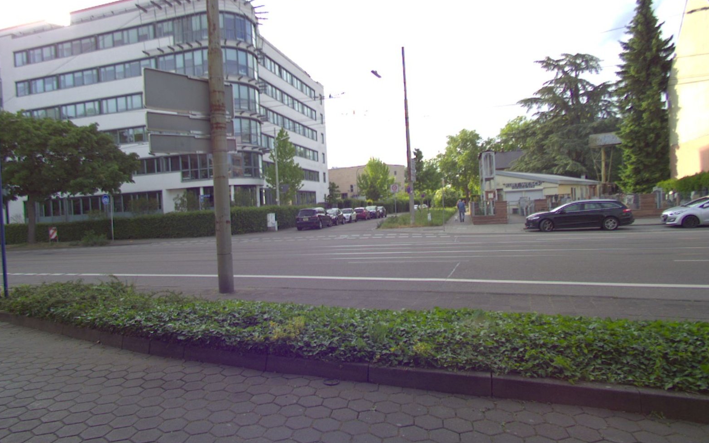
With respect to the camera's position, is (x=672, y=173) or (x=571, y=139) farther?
(x=571, y=139)

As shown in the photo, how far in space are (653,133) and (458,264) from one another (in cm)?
3727

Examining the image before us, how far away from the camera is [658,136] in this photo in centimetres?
4126

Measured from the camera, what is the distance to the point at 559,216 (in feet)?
77.8

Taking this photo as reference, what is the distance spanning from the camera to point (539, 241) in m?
17.8

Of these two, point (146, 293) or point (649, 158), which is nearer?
point (146, 293)

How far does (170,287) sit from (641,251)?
12729 mm

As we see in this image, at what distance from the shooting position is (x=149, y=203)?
3932 centimetres

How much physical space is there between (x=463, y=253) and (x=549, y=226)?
36.3 feet

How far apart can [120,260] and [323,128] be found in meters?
57.4

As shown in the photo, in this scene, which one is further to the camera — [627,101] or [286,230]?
[627,101]

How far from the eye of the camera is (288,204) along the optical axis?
4486 centimetres

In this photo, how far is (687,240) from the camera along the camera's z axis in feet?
51.2

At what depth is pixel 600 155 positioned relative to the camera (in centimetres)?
6846

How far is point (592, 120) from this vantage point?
76.7m

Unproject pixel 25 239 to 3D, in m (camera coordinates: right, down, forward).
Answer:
(-27.33, 1.46, 35.31)

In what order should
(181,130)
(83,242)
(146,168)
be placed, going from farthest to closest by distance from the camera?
(146,168)
(83,242)
(181,130)

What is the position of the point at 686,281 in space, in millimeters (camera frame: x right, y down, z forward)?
(6331, 1115, 9283)

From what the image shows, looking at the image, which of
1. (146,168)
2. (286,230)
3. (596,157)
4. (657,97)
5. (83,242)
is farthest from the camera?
(596,157)

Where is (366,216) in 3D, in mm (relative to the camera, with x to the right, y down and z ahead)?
(1245, -525, 51467)

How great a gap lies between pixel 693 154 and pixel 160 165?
4347 centimetres

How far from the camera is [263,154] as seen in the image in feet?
147

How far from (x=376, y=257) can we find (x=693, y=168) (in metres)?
31.9
